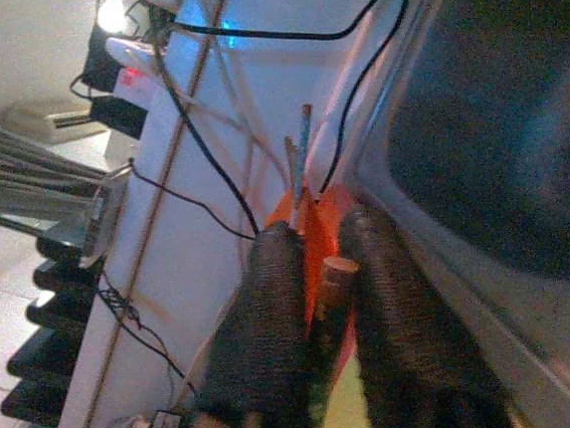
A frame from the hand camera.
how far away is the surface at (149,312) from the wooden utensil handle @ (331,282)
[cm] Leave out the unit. 52.3
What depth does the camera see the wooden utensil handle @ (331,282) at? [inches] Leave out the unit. 3.2
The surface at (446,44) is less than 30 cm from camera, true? no
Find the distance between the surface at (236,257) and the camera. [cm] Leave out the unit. 52.0
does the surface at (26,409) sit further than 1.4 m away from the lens no
